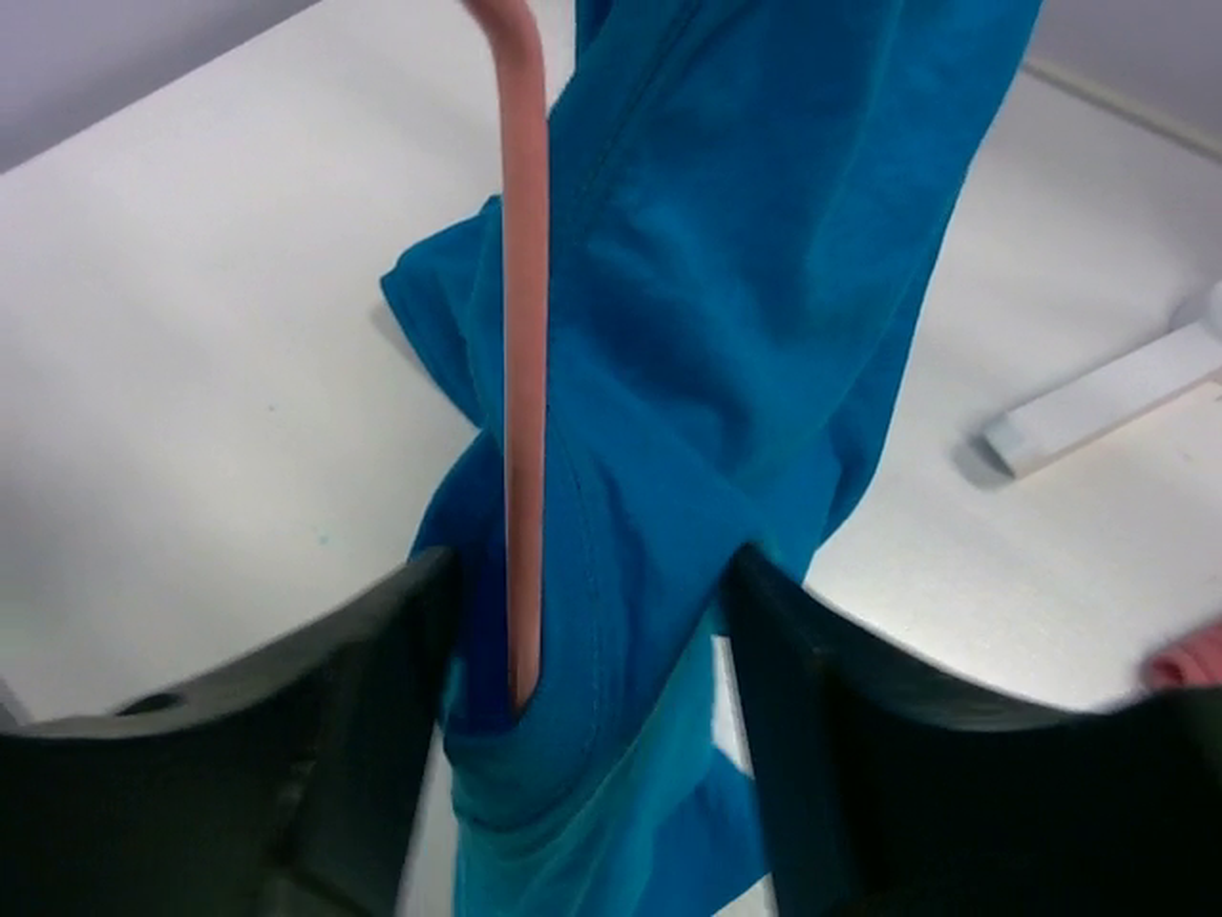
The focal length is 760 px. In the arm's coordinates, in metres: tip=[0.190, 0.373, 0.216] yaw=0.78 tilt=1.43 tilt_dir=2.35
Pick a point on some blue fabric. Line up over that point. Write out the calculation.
Blue fabric: at (760, 157)
Going straight down, the gripper lands at: (588, 561)
Gap right in the image ≈ 0.031 m
Gap up in the image ≈ 0.060 m
Image right, in the arm's axes = (cos(yaw), sin(yaw)) = (cos(0.78), sin(0.78)) = (0.711, 0.703)
Image up, in the arm's axes = (-sin(yaw), cos(yaw)) = (-0.703, 0.711)
Move = gap right × image right + gap up × image up = 0.031 × (0.711, 0.703) + 0.060 × (-0.703, 0.711) = (-0.020, 0.064) m
New position = tip + move = (0.190, 0.373) + (-0.020, 0.064) = (0.170, 0.437) m
Length of the move = √((-0.020)² + 0.064²) = 0.067 m
Lined up already (within 0.02 m)? 0.067 ≥ 0.02, so no
